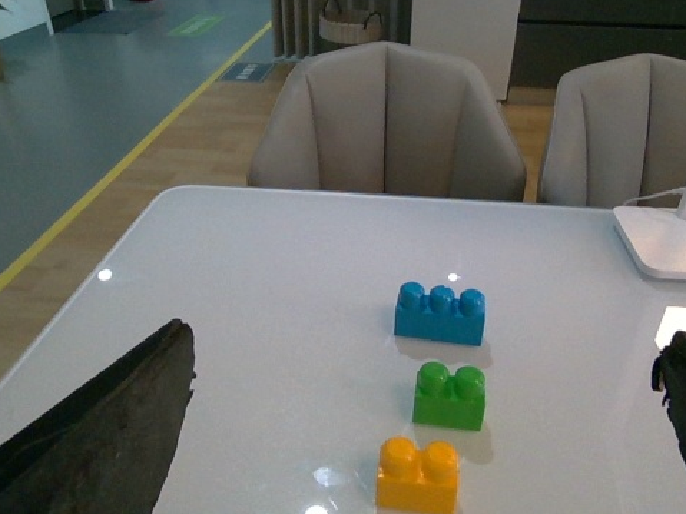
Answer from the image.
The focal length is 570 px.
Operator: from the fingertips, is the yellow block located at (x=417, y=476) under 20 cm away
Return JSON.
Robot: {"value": false}
